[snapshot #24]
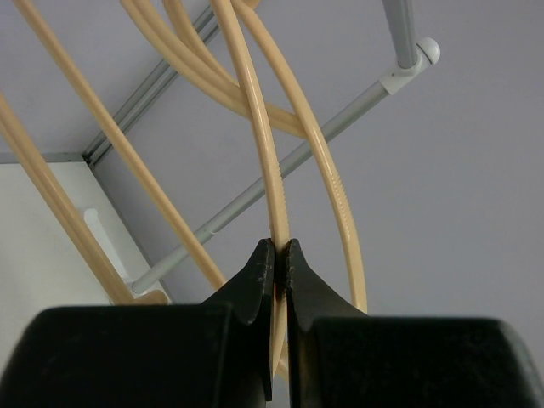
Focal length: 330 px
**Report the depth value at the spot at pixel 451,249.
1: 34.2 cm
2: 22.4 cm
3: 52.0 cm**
3

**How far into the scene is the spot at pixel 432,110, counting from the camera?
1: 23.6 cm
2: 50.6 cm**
2

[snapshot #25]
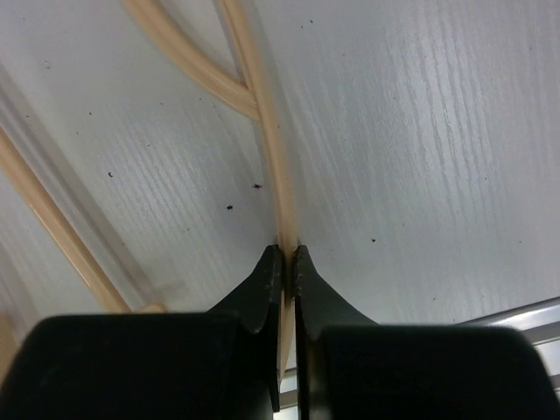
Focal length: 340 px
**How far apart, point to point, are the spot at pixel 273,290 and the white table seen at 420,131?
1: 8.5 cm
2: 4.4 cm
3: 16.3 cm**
1

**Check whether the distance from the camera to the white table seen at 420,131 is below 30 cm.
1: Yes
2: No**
1

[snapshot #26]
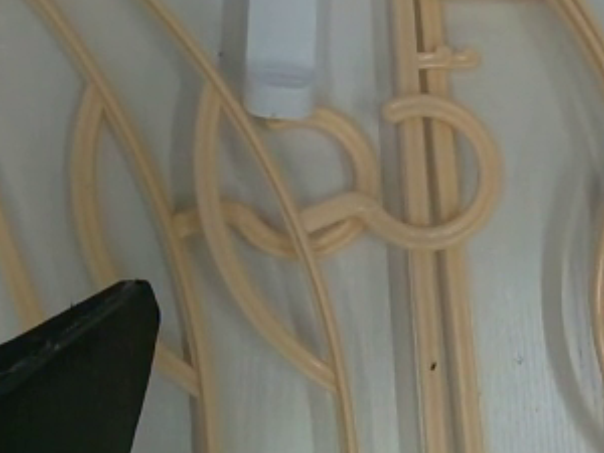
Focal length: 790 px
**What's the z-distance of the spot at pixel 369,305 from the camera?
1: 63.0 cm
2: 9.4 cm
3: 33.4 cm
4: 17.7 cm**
3

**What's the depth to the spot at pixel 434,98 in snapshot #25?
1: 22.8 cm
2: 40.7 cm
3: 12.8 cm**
3

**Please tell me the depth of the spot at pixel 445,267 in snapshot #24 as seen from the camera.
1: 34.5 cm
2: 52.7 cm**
2

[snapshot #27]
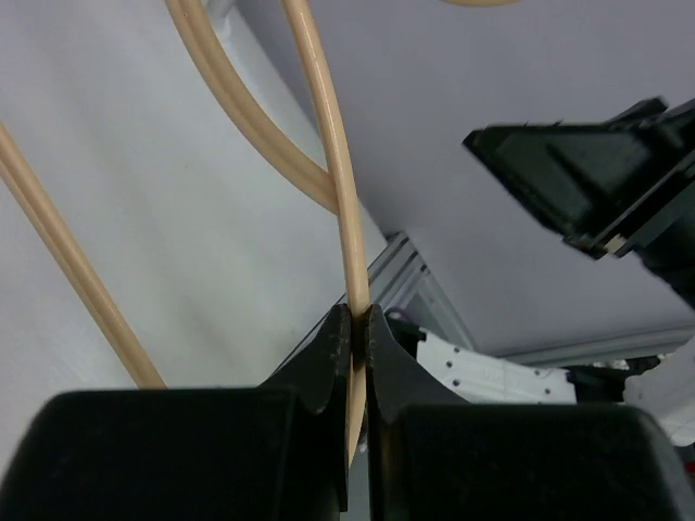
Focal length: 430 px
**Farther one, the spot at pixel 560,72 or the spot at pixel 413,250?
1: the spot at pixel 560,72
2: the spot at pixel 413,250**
2

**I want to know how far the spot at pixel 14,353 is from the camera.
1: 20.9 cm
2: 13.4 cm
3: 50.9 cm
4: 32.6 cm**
4

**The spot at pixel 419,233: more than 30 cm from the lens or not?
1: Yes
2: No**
1

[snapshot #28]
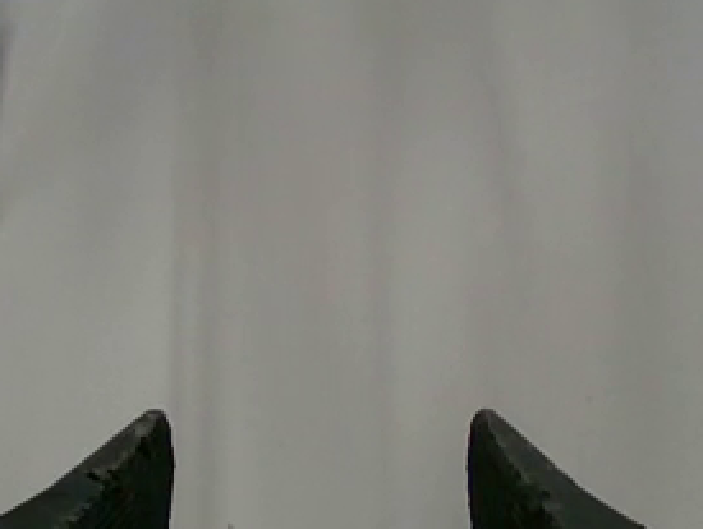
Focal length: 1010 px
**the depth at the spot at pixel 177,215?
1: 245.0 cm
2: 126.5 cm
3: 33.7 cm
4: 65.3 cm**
4

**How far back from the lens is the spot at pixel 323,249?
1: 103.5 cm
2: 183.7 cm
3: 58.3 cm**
3

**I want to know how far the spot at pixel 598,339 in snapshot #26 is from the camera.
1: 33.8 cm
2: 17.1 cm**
1

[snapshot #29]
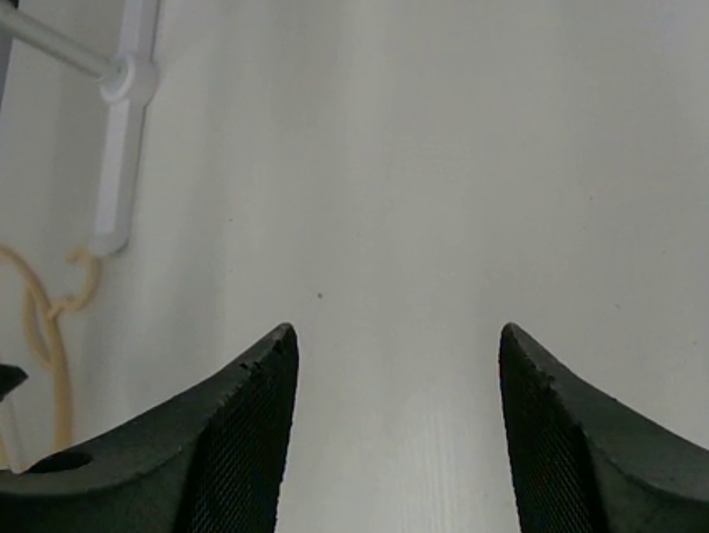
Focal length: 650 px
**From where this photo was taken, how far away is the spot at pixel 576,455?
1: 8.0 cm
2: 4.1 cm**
1

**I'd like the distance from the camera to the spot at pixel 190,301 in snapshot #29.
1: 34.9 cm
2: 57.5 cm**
2

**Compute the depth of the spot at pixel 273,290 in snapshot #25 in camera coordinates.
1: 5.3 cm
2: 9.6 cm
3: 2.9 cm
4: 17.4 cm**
2

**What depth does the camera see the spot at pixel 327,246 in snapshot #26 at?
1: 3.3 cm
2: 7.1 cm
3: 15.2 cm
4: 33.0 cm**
4

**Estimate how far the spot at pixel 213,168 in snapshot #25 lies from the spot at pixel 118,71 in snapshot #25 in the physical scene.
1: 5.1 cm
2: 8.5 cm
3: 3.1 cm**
1

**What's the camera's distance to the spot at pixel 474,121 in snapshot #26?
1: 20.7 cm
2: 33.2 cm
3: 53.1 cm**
2

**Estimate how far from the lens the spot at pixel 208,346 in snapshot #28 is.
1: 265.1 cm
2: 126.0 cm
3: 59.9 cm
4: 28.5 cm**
3

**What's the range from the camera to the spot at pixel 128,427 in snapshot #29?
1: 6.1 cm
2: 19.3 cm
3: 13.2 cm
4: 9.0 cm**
4

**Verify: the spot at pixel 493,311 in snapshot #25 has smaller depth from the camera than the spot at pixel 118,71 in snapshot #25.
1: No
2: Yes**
1

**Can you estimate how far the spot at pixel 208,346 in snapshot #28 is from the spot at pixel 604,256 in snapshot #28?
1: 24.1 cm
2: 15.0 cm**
1

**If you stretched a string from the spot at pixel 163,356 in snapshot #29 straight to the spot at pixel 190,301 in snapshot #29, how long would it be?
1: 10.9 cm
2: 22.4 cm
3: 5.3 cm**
3

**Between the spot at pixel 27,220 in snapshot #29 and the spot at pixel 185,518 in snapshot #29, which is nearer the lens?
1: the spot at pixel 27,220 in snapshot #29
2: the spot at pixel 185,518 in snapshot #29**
2

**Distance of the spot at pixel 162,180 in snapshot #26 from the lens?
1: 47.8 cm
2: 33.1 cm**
2

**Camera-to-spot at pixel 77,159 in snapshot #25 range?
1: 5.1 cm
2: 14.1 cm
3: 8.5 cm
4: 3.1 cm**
2

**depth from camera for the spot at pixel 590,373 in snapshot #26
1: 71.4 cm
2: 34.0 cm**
2

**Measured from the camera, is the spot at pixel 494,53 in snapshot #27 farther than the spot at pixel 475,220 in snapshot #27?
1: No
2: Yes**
1

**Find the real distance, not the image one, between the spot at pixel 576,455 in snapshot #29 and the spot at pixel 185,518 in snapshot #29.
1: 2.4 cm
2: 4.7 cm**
2

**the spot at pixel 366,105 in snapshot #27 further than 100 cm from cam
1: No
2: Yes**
1

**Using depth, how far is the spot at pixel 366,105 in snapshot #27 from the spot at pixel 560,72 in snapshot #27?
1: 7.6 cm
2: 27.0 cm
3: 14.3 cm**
2

